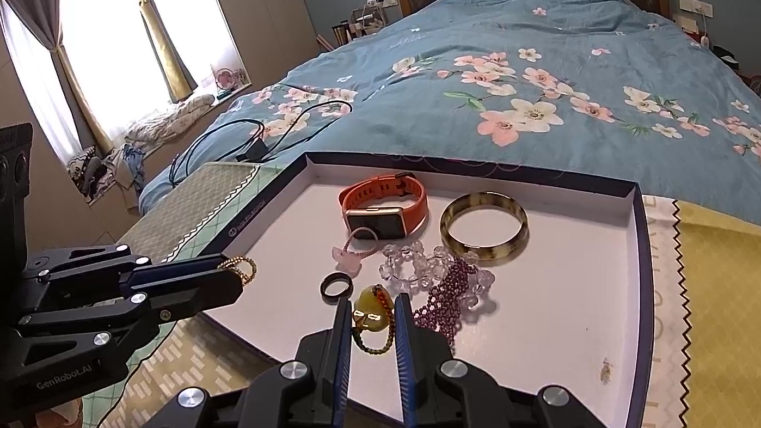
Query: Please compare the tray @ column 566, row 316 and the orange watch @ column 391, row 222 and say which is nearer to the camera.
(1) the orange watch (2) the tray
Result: 2
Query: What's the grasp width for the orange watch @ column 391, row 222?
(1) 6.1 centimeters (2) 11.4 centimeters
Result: 1
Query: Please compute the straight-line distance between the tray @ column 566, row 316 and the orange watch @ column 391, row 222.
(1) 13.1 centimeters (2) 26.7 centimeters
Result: 1
